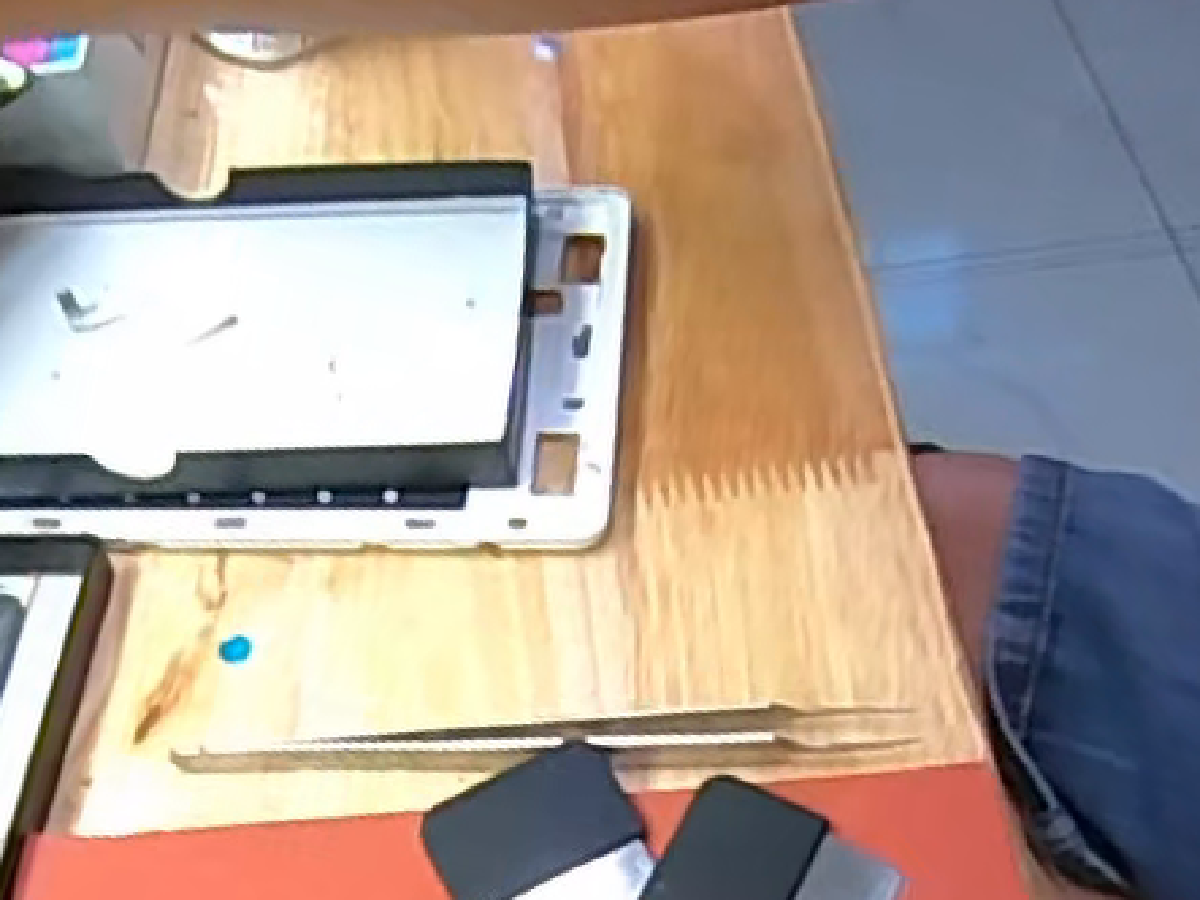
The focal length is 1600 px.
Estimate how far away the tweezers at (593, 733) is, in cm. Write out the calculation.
Opposite edges: (171, 757), (907, 733)
Real span parallel to the image plane: about 15.3 cm
Span in pixels = sqrt((907 - 171)^2 + (757 - 733)^2) = 736 px
Depth = focal length * real span / span in pixels = 1600 * 15.3 / 736 = 33.3 cm
